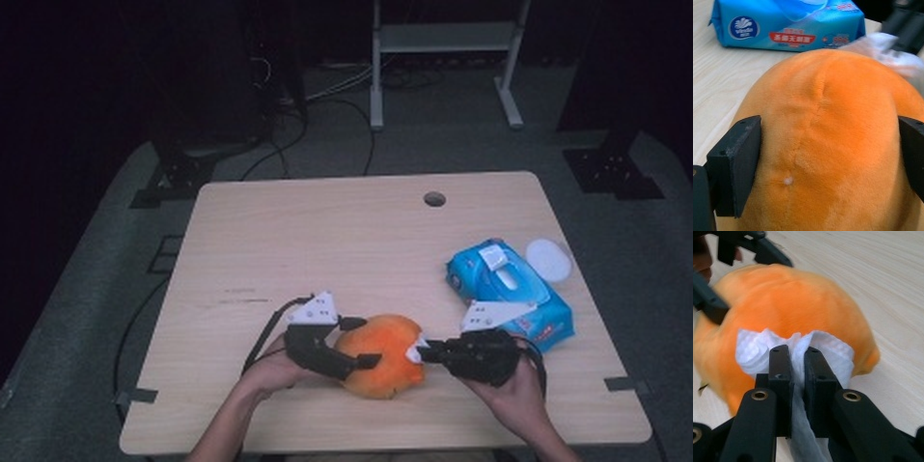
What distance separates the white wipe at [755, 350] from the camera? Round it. 4 inches.
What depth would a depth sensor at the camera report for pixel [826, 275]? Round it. 12 inches.
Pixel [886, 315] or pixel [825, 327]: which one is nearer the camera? Pixel [825, 327].
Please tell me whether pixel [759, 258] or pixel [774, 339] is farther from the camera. Pixel [759, 258].
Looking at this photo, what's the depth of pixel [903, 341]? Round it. 9 inches.
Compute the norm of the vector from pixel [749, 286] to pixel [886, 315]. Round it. 6 inches.
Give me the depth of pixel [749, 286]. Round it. 5 inches.
